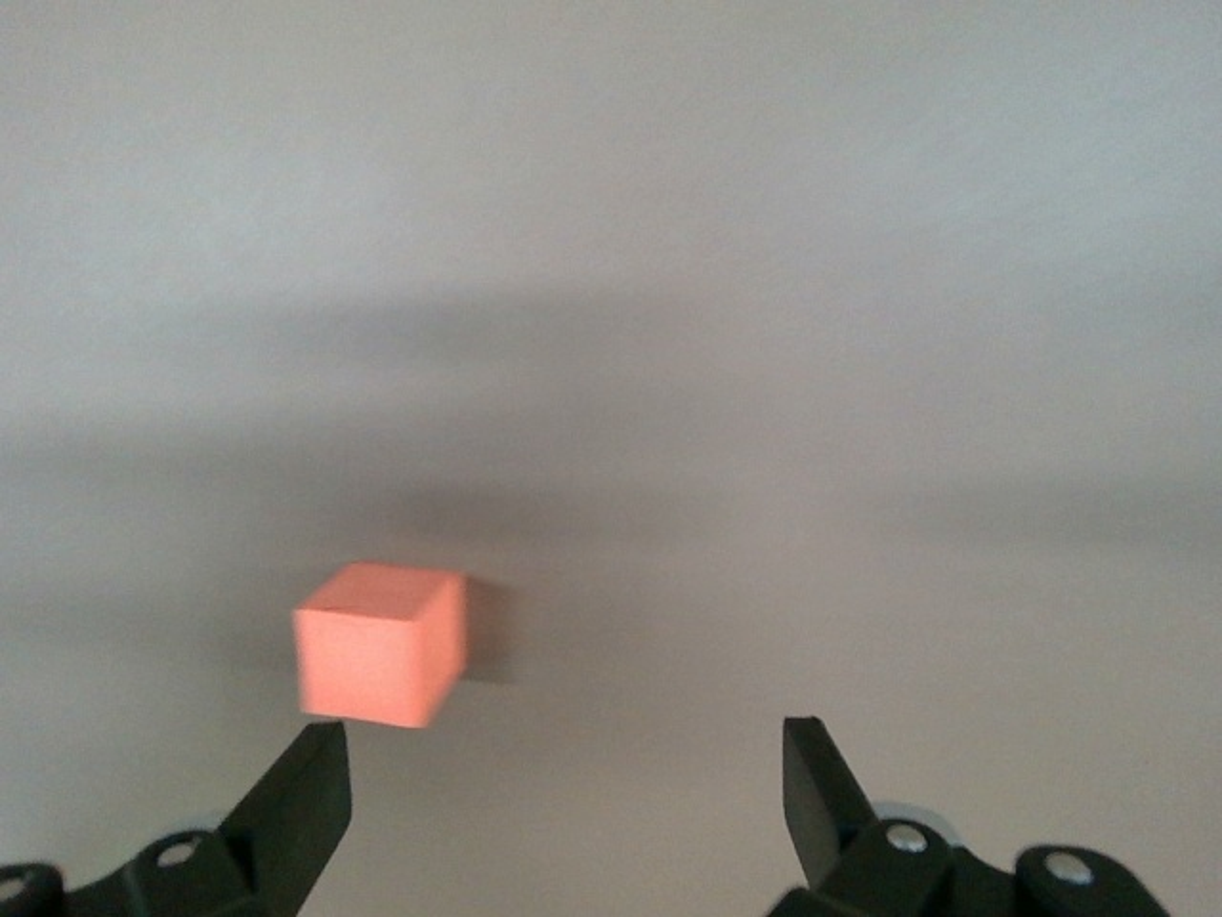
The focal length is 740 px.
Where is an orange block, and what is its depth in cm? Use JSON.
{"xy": [379, 629], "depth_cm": 36.3}
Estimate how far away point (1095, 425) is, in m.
0.334
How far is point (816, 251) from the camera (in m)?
0.331
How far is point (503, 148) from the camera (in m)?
0.340
